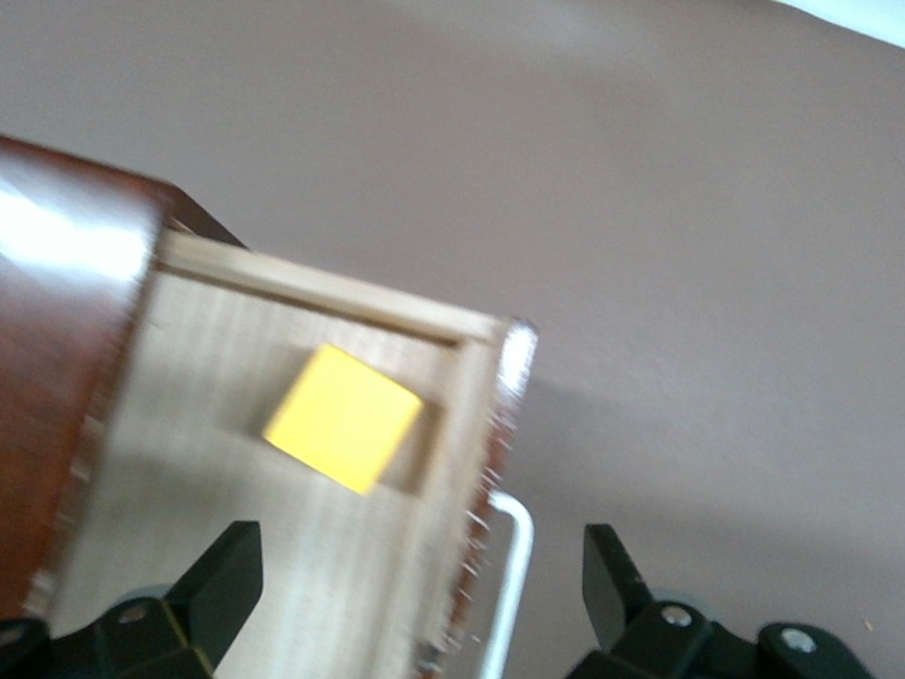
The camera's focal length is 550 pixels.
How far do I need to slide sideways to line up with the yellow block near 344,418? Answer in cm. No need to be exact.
Should be 4 centimetres to the left.
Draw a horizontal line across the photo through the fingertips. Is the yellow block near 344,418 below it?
No.
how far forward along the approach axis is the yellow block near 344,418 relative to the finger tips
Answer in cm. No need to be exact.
Approx. 7 centimetres.
